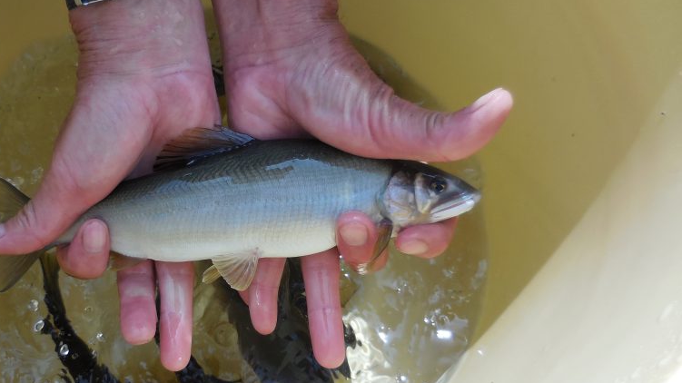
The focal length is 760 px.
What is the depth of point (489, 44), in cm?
44.0
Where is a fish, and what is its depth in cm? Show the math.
Location: (248, 202)
Opposite edges: (3, 220), (479, 191)
Size in pixels = √((479 − 3)² + (220 − 191)²) = 477 px
Real size ≈ 21.9 cm
Distance from the camera = focal length × real size / size in pixels = 760 × 21.9 / 477 = 34.9 cm
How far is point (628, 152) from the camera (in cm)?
36.3
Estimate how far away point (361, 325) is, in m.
0.45
